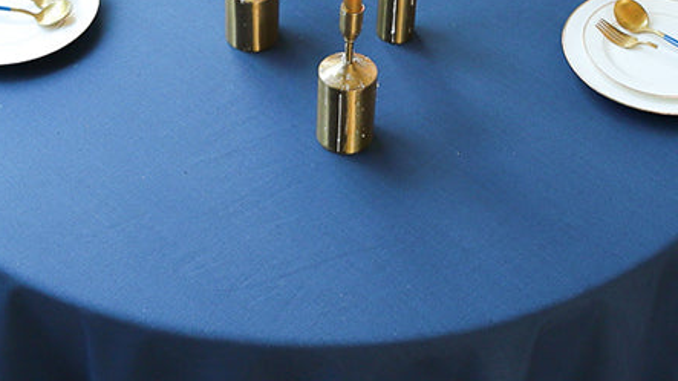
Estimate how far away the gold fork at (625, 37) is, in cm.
163.9
